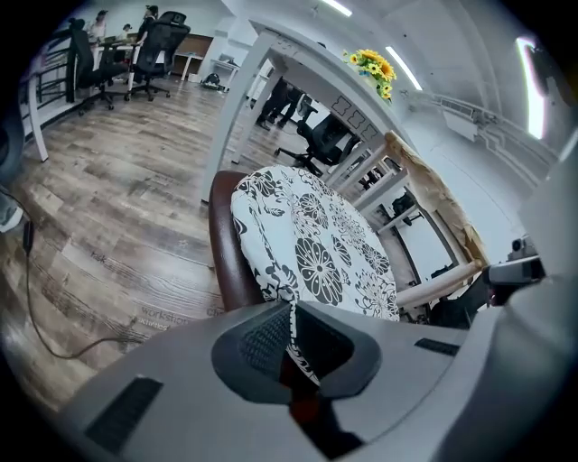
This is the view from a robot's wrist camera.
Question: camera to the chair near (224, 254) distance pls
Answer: 5.9 inches

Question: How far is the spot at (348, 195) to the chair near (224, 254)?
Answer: 84.7 inches

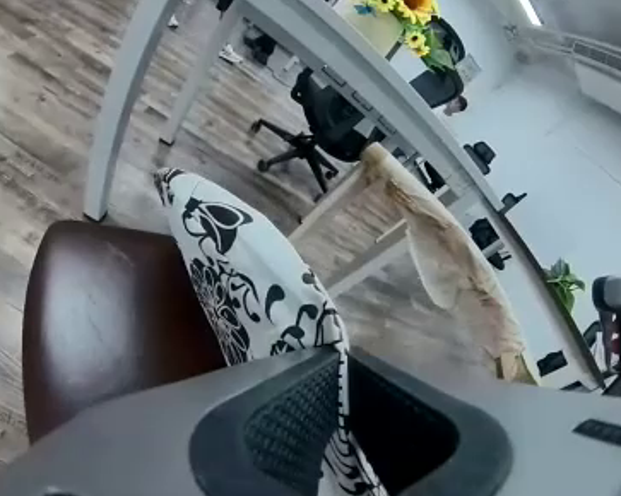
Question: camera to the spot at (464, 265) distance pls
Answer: 10.5 inches

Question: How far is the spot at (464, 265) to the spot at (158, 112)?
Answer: 53.1 inches

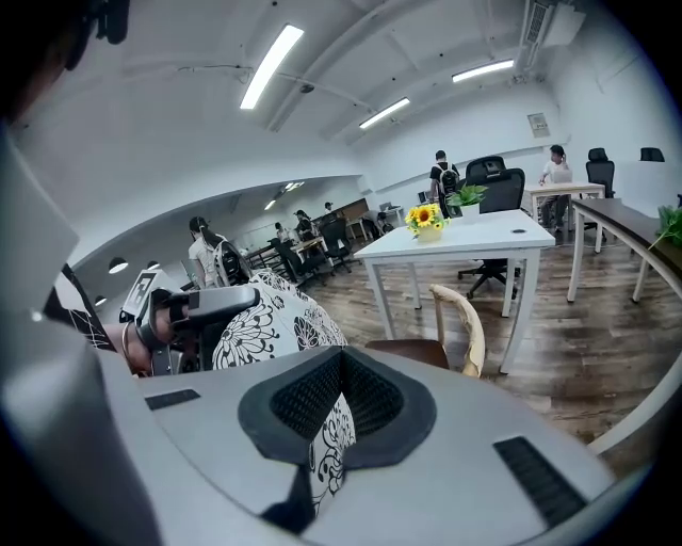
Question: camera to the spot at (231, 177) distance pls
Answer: 92.7 inches

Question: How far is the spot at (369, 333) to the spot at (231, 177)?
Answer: 129.3 inches

